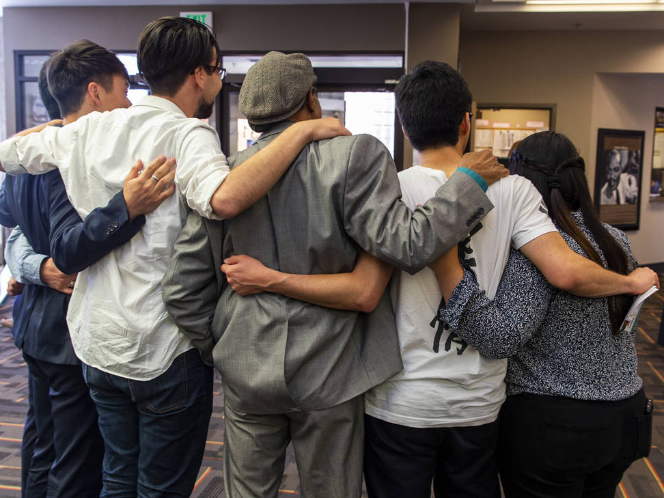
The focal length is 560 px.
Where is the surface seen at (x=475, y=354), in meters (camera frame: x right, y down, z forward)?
(0.33, 0.24, 1.28)

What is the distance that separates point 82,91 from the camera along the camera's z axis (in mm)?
1592

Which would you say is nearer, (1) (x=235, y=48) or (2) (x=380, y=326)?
(2) (x=380, y=326)

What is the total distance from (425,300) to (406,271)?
4.1 inches

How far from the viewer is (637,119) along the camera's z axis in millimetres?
7927

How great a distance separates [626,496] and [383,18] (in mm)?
4915

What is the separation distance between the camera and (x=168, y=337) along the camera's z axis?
1.36 metres

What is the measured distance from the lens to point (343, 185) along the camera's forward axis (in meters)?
1.17

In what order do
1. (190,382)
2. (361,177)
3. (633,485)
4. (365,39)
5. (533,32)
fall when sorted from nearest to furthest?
1. (361,177)
2. (190,382)
3. (633,485)
4. (365,39)
5. (533,32)

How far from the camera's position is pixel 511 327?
1.23 meters

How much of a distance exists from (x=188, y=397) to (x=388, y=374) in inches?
20.3

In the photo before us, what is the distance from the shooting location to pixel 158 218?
4.50 feet

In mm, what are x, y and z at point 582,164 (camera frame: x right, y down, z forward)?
(626, -212, 1405)

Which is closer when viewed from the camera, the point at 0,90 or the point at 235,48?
the point at 235,48

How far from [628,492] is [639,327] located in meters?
3.42

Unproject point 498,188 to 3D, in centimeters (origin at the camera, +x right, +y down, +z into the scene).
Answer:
(38, -14, 127)

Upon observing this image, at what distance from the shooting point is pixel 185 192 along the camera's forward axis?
1.27 m

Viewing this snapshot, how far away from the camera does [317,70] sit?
6039mm

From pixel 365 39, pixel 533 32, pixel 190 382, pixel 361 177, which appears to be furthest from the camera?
pixel 533 32

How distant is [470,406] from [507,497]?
0.36m

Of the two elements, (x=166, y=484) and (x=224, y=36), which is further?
(x=224, y=36)

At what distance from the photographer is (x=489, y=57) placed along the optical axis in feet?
23.4

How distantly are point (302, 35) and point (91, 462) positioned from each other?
5.21m
